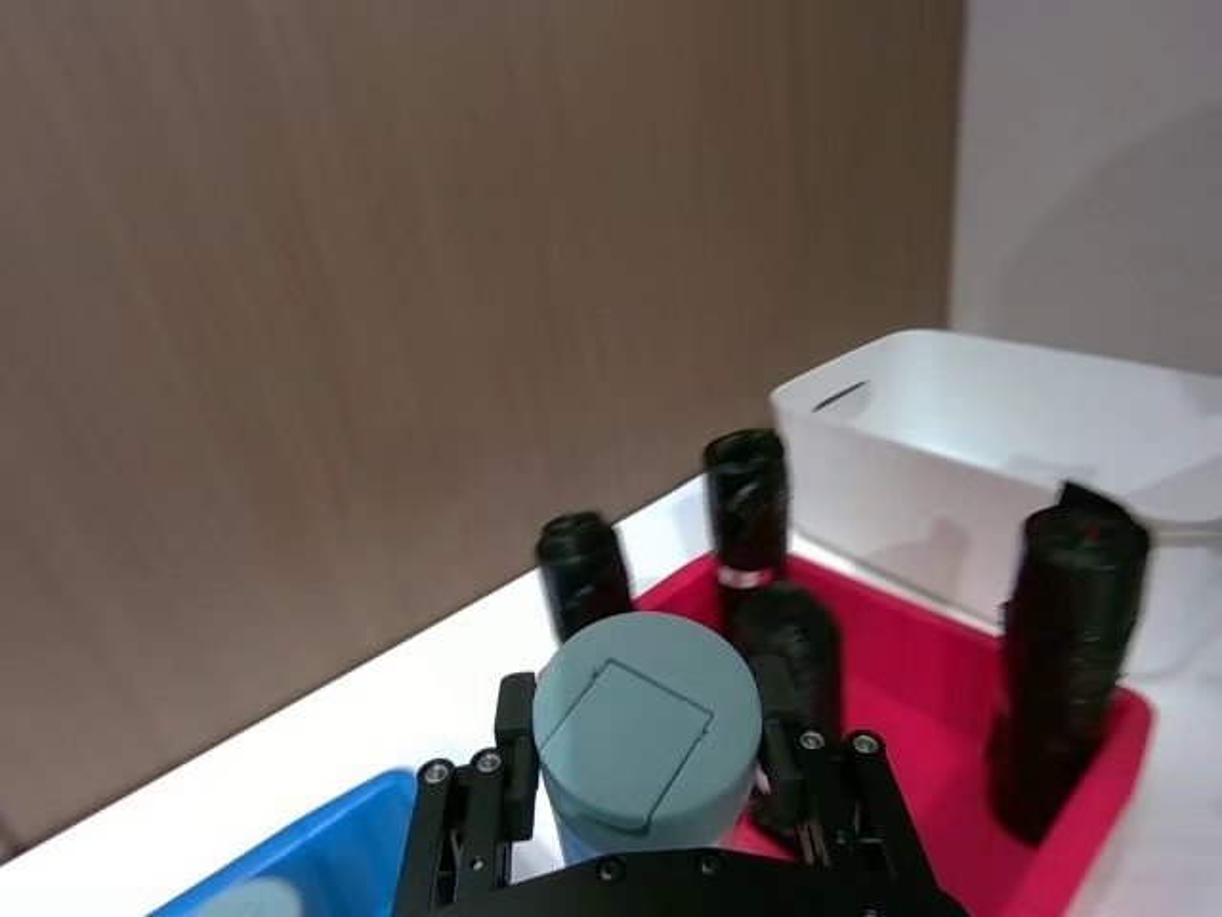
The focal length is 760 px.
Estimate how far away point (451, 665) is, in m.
0.525
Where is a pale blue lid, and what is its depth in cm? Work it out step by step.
Position in the image: (634, 736)
Endpoints: (536, 741), (760, 721)
Apparent size = √((760 - 536)² + (741 - 721)²) = 225 px
True size ≈ 4.9 cm
Depth = focal length × true size / apparent size = 760 × 4.9 / 225 = 16.6 cm
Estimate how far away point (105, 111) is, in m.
0.367
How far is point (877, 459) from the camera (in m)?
0.494
